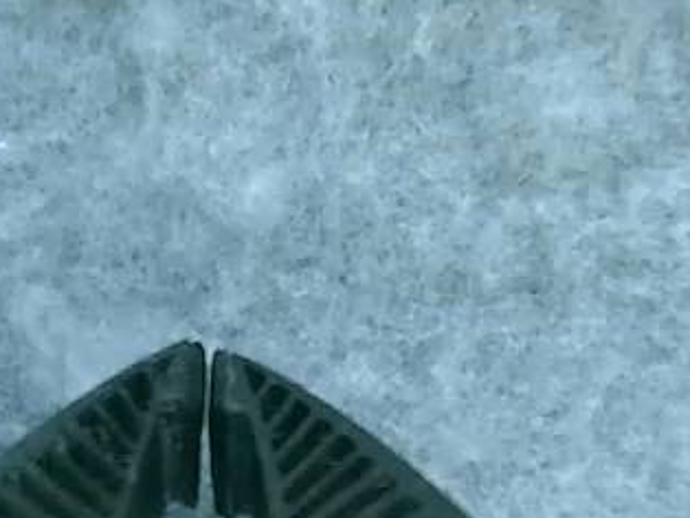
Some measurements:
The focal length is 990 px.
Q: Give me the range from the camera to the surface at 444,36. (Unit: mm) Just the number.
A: 137
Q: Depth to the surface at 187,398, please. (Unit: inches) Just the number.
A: 4.5
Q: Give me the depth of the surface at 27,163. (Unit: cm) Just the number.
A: 13.4
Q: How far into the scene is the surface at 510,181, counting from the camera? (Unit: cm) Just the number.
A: 13.5
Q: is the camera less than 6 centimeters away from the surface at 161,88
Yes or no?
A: No.
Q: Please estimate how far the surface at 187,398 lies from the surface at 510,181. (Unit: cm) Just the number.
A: 5.3
